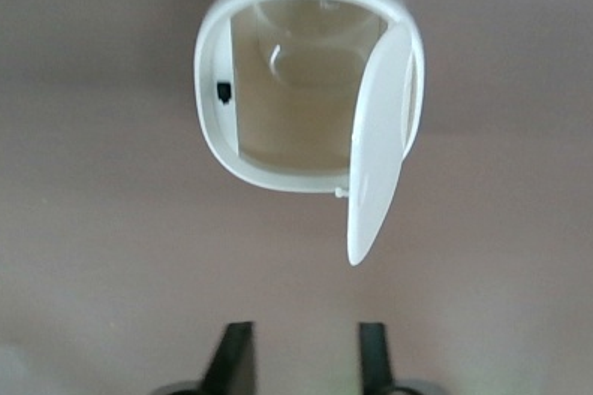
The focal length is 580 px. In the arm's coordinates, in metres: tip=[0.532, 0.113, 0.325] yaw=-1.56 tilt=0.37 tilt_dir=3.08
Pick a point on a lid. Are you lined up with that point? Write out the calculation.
Lid: at (381, 133)
Spot straight below the gripper: (344, 7)
Error right in the picture ~ 0.023 m
Error up in the picture ~ -0.011 m
Picture right, in the arm's axes = (cos(yaw), sin(yaw)) = (cos(-1.56), sin(-1.56)) = (0.011, -1.000)
Picture up, in the arm's axes = (-sin(yaw), cos(yaw)) = (1.000, 0.011)
Move = error right * picture right + error up * picture up = 0.023 * (0.011, -1.000) + (-0.011) * (1.000, 0.011) = (-0.011, -0.023) m
Target = tip + move = (0.532, 0.113) + (-0.011, -0.023) = (0.521, 0.090) m
Distance to move = sqrt((-0.011)**2 + (-0.023)**2) = 0.025 m
Lined up (within 0.02 m)? 0.025 >= 0.02, so no
